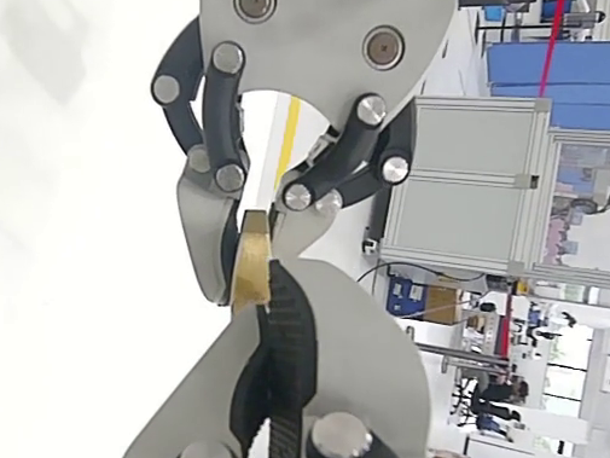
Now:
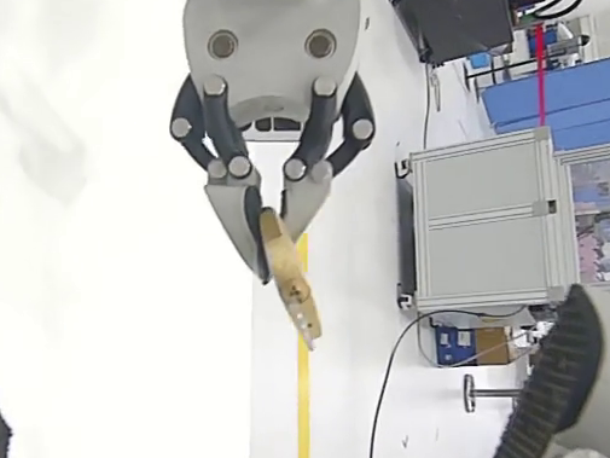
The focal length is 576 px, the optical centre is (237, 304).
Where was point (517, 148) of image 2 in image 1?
[516, 115]
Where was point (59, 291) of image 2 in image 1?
[38, 201]
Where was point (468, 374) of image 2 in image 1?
[410, 326]
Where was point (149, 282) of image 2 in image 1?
[142, 203]
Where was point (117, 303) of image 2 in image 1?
[103, 224]
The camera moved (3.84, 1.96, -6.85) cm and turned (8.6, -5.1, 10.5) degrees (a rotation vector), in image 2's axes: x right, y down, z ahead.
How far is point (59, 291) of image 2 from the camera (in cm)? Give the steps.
Match in image 1: (38, 201)
Lens distortion: small
With the camera's turn undone = (38, 201) rotated by (-8.6, 5.1, -10.5) degrees = (88, 321)
Disparity in y = 321 - 291 = 30 px
Pixels from centre = 321 - 304 = 17 px
Depth = (focal length * move down - pixels from centre * move ahead) / disparity = (576 * 1.96 - 17 * (-6.85)) / 30 = (1128.96 - (-116.45)) / 30 = 1245.41 / 30 = 41.5 cm
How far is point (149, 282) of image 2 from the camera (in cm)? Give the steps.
Match in image 1: (142, 203)
Lens distortion: small
With the camera's turn undone = (142, 203) rotated by (-8.6, 5.1, -10.5) degrees = (186, 305)
Disparity in x = 186 - 149 = 37 px
Pixels from centre = 186 - 237 = -51 px
Depth = (focal length * move right - pixels from centre * move ahead) / disparity = (576 * 3.84 - (-51) * (-6.85)) / 37 = (2211.84 - 349.35) / 37 = 1862.49 / 37 = 50.3 cm
